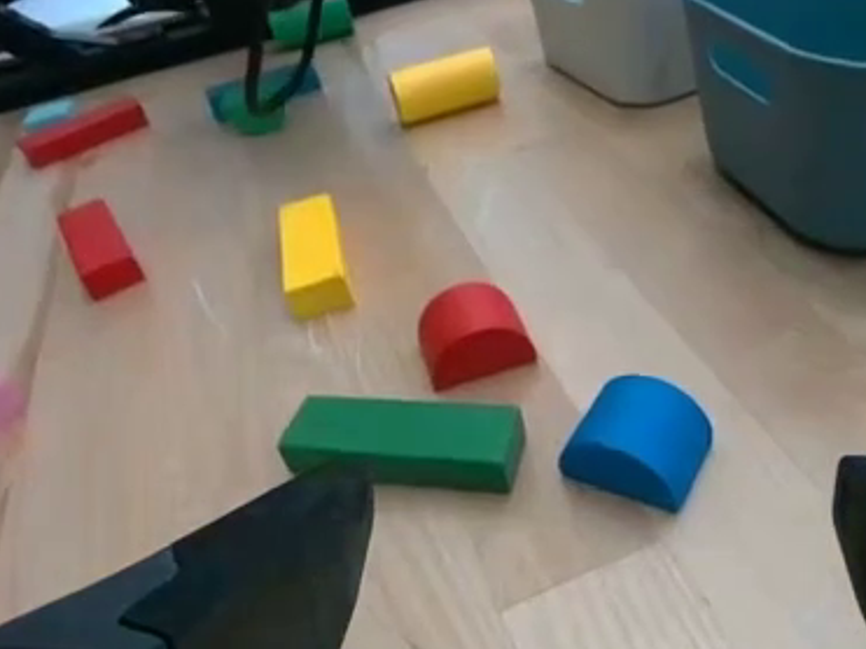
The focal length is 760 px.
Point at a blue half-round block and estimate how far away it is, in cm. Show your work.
Location: (638, 440)
Edge pixels: (582, 418), (704, 459)
Apparent size = sqrt((704 - 582)^2 + (459 - 418)^2) = 129 px
Physical size: about 3.6 cm
Depth = focal length * physical size / apparent size = 760 * 3.6 / 129 = 21.2 cm
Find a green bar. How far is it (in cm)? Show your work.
Location: (404, 442)
Edge pixels: (281, 437), (521, 450)
Apparent size = sqrt((521 - 281)^2 + (450 - 437)^2) = 240 px
Physical size: about 7.6 cm
Depth = focal length * physical size / apparent size = 760 * 7.6 / 240 = 24.1 cm
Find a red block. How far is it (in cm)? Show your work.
Location: (477, 332)
Edge pixels: (421, 348), (519, 315)
Apparent size = sqrt((519 - 421)^2 + (348 - 315)^2) = 103 px
Physical size: about 3.6 cm
Depth = focal length * physical size / apparent size = 760 * 3.6 / 103 = 26.6 cm
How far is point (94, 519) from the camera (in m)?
0.240
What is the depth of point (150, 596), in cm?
6.4
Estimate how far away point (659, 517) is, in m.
0.210
